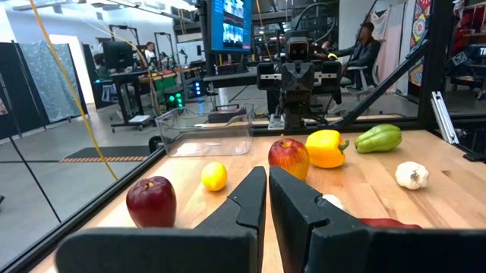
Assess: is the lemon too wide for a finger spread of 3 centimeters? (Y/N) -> Y.
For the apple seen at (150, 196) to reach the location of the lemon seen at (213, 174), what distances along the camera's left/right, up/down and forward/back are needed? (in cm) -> Right by 7.3 centimeters, then up by 1.3 centimeters, then forward by 12.2 centimeters.
